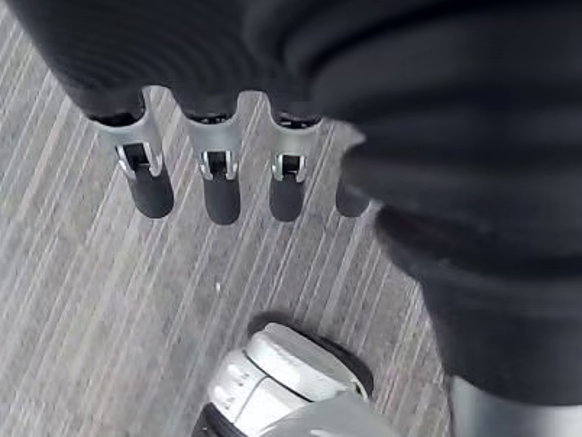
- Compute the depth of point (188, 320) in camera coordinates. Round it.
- 0.62 metres
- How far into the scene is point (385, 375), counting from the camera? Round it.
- 0.62 metres
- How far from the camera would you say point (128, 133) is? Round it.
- 0.15 metres
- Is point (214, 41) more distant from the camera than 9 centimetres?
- no
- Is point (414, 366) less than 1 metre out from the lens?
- yes
